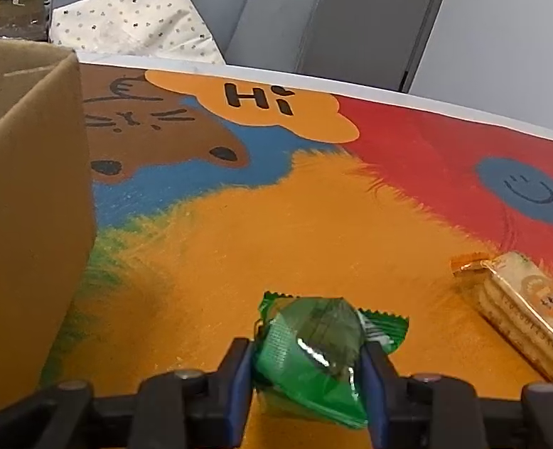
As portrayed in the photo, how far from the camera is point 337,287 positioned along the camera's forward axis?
0.817 ft

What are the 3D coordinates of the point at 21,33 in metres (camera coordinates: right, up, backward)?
(-0.782, 0.577, -1.406)

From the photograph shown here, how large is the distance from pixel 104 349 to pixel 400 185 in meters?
0.218

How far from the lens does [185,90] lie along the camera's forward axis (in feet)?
1.256

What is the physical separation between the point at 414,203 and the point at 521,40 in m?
1.244

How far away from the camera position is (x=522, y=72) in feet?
4.232

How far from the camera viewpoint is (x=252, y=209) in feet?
0.927

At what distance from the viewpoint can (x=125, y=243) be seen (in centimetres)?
24.2

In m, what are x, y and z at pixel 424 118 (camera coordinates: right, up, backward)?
(0.127, 0.092, -0.439)

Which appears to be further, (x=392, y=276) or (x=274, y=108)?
(x=274, y=108)

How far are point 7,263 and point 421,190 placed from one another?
0.275 meters

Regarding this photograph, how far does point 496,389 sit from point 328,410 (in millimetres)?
121

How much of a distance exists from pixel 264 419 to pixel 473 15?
1.690 m

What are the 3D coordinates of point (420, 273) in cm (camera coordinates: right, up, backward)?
(7.5, -2.6, -27.1)

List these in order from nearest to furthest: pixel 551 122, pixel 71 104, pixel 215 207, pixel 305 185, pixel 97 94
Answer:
pixel 71 104, pixel 215 207, pixel 305 185, pixel 97 94, pixel 551 122

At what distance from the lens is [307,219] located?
287 mm

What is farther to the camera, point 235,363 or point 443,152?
point 443,152

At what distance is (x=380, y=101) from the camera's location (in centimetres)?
44.9

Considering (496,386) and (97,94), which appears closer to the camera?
(496,386)

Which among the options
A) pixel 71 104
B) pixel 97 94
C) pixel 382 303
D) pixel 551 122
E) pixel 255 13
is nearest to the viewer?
pixel 71 104

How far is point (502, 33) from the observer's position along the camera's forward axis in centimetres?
139.1

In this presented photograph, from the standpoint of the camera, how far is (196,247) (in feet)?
0.824

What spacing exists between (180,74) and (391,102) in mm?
184
